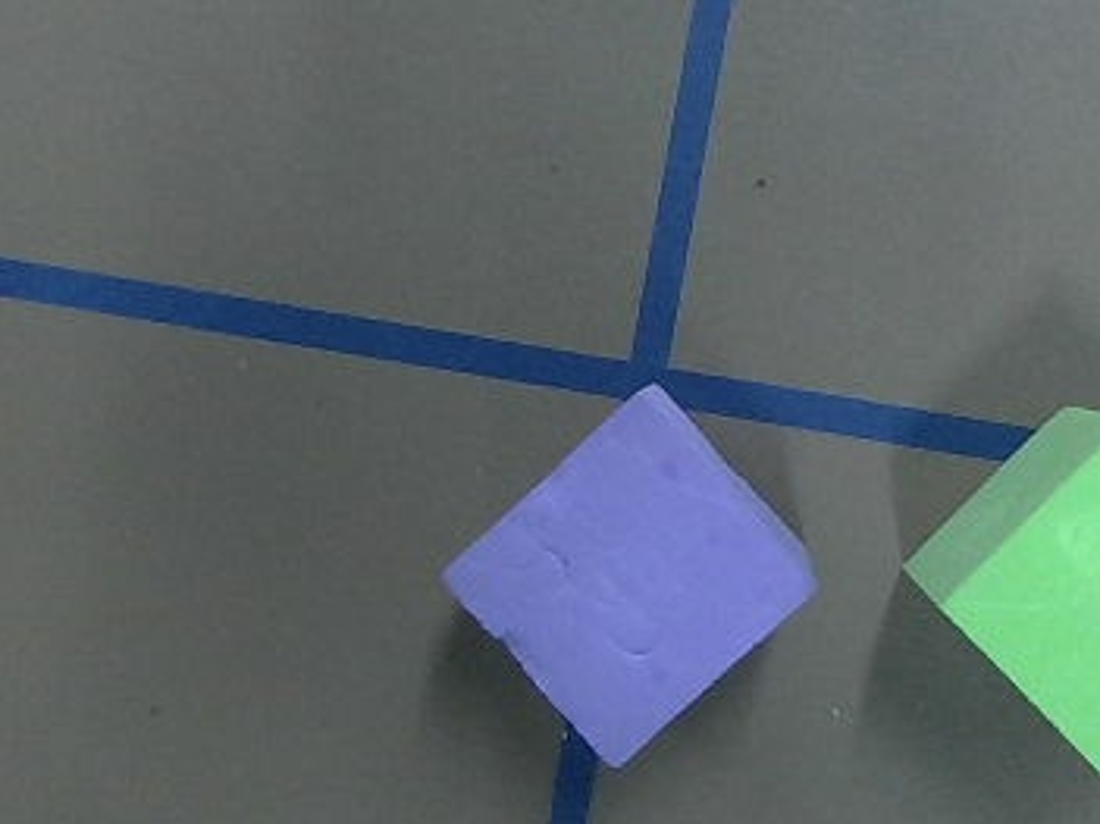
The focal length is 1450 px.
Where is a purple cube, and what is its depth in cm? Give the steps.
Pixel: (637, 571)
Edge pixels: (527, 671), (739, 480)
Span in pixels = √((739 - 527)² + (671 - 480)²) = 285 px
Actual span ≈ 6.2 cm
Depth = focal length · actual span / span in pixels = 1450 · 6.2 / 285 = 31.5 cm
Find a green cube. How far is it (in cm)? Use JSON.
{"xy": [1089, 565], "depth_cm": 31.8}
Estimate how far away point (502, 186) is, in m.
0.380
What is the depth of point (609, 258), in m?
0.380
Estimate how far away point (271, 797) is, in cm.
37.2
